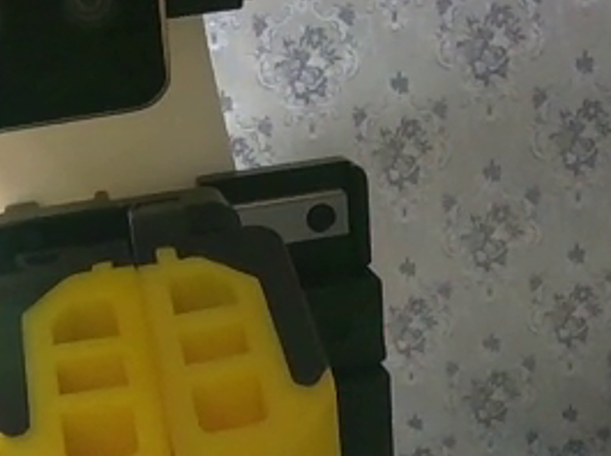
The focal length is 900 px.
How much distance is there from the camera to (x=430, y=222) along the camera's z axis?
64.2cm

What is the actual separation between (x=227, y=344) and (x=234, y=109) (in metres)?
0.492

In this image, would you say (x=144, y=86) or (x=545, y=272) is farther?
(x=545, y=272)

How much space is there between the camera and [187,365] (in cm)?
13.3

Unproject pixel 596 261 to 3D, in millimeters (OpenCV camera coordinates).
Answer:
(201, 25, 649)

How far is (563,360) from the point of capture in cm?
67.4

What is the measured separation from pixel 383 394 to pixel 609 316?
1.677 feet

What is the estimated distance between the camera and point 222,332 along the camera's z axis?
0.457 ft

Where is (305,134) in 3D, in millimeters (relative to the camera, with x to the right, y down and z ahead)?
(-1, -61, 625)

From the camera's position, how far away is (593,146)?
62.3cm

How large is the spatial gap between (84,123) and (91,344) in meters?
0.055

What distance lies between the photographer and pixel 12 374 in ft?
0.427

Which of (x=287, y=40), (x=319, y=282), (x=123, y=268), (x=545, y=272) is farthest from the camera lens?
(x=545, y=272)

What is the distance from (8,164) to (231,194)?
0.045 metres

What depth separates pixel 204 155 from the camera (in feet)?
0.614

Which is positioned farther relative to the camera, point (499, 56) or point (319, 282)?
point (499, 56)

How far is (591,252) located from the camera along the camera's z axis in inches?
25.47

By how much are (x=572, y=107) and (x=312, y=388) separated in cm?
52.5

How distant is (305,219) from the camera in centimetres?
19.2

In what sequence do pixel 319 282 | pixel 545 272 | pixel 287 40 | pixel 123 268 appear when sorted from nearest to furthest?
pixel 123 268, pixel 319 282, pixel 287 40, pixel 545 272

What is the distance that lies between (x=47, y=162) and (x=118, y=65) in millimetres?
30

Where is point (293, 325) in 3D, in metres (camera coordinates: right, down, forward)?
(-0.002, 0.015, 0.140)
